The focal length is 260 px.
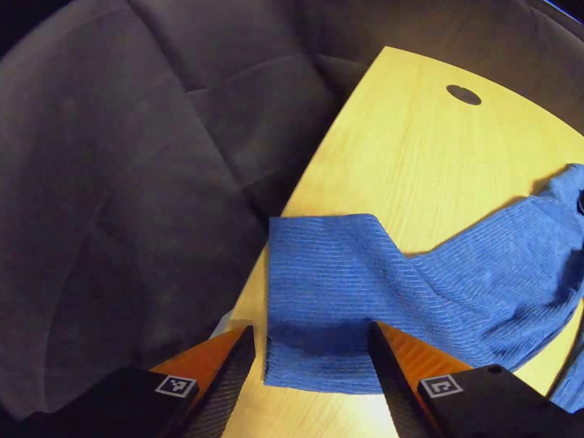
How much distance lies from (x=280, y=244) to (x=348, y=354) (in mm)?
99

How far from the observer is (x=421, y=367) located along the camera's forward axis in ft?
0.262

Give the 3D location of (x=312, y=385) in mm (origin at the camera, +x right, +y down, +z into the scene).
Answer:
(11, 119, 130)

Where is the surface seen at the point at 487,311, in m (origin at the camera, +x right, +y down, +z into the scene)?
(0.140, 0.072, 0.132)

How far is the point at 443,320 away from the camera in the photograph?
0.134 meters

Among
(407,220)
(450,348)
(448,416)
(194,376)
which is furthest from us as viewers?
(407,220)

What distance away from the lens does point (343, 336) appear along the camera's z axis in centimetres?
14.5

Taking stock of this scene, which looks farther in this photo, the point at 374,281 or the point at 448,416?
the point at 374,281

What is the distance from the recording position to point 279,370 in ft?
0.447

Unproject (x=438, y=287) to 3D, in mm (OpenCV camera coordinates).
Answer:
(106, 54, 156)

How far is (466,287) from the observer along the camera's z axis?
0.146 meters

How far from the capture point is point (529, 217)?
0.525 ft

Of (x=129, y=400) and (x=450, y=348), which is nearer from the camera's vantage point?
(x=129, y=400)

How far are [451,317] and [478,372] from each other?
0.271 feet

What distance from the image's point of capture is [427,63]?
10.96 inches

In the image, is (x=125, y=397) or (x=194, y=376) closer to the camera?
(x=125, y=397)

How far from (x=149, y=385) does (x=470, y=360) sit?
0.602 feet

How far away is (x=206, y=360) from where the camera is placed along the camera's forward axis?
95 millimetres

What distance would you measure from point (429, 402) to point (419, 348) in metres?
0.047

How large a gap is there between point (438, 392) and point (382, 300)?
9.9 cm

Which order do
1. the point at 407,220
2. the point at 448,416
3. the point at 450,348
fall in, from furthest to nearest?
the point at 407,220
the point at 450,348
the point at 448,416

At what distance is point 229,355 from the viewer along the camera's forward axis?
102mm

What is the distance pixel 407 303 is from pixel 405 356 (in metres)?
0.061
